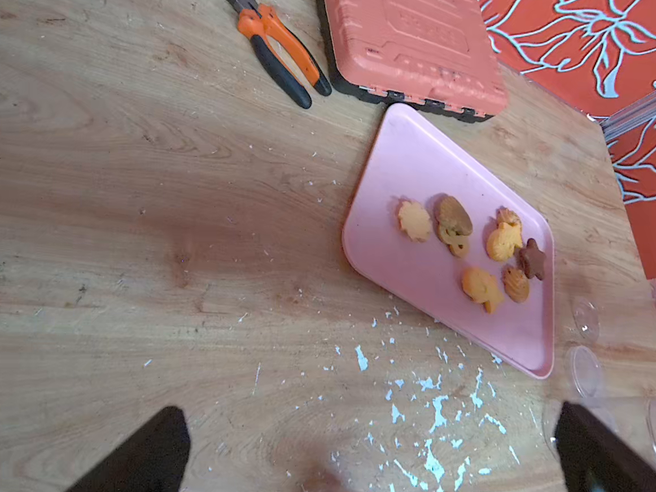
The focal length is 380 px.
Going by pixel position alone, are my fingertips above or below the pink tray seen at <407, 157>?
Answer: The fingertips appear below the pink tray seen at <407, 157> in the photo.
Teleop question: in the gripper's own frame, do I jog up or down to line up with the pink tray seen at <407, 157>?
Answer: For pointing at the pink tray seen at <407, 157>, the required vertical shift in the gripper frame is down.
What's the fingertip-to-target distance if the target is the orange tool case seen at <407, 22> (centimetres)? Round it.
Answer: Estimated at 45 centimetres.
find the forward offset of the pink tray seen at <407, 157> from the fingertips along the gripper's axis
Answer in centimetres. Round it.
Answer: That'd be 37 centimetres.
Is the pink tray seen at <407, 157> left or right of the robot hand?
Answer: From what I can see, right.
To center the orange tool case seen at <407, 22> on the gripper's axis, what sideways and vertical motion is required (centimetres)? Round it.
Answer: The gripper should go 5 centimetres right and 7 centimetres up.
